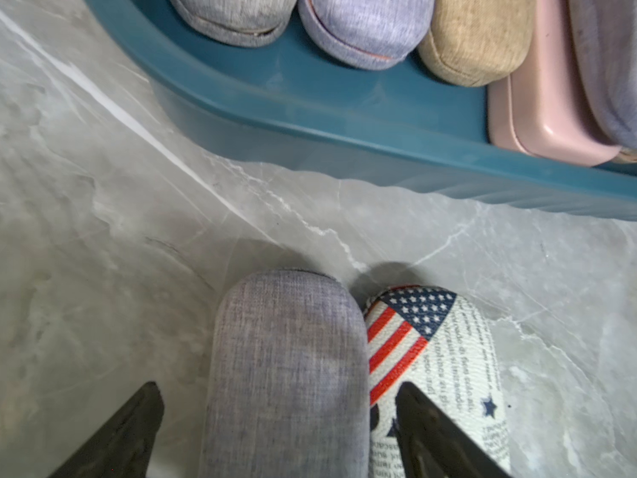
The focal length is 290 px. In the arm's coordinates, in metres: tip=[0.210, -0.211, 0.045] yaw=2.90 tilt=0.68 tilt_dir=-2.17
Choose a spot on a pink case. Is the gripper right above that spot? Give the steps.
Pink case: at (542, 122)
Spot straight below the gripper: (277, 399)
Gap right in the picture ~ 0.139 m
Gap up in the picture ~ 0.112 m
Picture right, in the arm's axes = (cos(yaw), sin(yaw)) = (cos(2.90), sin(2.90)) = (-0.971, 0.239)
Picture up, in the arm's axes = (-sin(yaw), cos(yaw)) = (-0.239, -0.971)
Move = gap right * picture right + gap up * picture up = 0.139 * (-0.971, 0.239) + 0.112 * (-0.239, -0.971) = (-0.162, -0.076) m
Goal = tip + move = (0.210, -0.211) + (-0.162, -0.076) = (0.048, -0.287) m
Length of the move = sqrt((-0.162)**2 + (-0.076)**2) = 0.179 m
Lined up (within 0.02 m)? 0.179 >= 0.02, so no
